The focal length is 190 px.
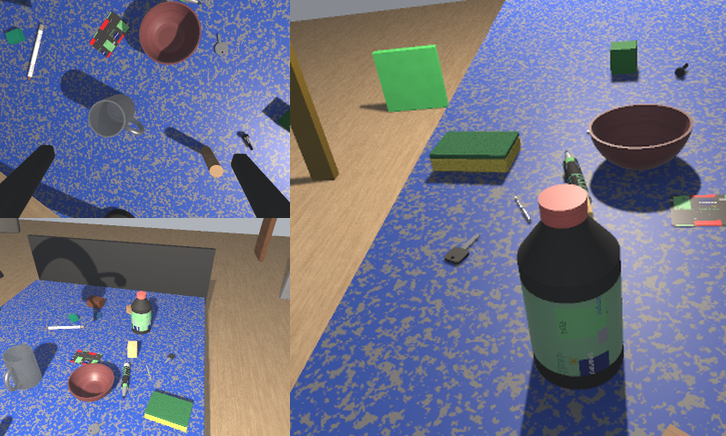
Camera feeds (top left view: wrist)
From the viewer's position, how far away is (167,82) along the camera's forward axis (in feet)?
1.316

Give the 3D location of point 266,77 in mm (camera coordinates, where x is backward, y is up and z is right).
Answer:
(-377, 65, 243)

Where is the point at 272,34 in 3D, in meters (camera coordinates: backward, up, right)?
(-0.360, 0.148, 0.249)

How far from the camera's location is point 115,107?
421 mm

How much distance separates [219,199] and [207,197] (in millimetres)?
26

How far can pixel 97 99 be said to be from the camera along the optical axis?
0.427 meters

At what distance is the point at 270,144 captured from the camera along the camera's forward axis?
40.1cm

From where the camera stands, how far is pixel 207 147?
1.343 ft

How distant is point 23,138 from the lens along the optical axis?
46.8 cm

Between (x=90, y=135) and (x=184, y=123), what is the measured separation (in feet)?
0.727

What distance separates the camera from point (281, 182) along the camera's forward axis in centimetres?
41.4

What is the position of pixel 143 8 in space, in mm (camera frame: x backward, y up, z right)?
(-378, 213, -3)

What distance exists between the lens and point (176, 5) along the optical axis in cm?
33.5

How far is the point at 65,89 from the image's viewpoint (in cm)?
43.1
